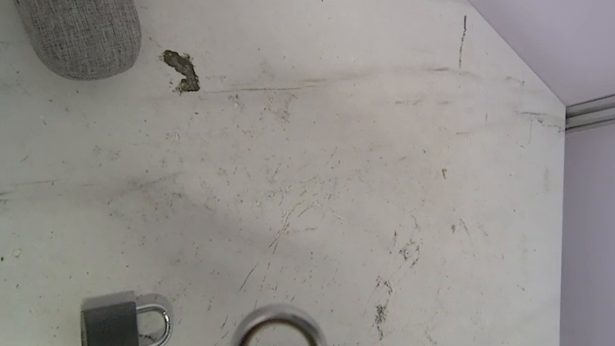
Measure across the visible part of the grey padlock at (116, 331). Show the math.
Real size ≈ 5.4 cm
Edge pixels: (81, 338), (171, 321)
Size in pixels = √((171 − 81)² + (338 − 321)²) = 92 px
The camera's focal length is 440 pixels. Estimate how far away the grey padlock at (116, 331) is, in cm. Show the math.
Depth = focal length × real size ÷ size in pixels = 440 × 5.4 ÷ 92 = 25.8 cm
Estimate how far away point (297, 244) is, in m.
0.344
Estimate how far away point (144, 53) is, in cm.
29.0
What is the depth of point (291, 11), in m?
0.372
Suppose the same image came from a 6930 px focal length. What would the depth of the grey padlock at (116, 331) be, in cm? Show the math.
Depth = focal length × real size ÷ size in pixels = 6930 × 5.4 ÷ 92 = 406.8 cm
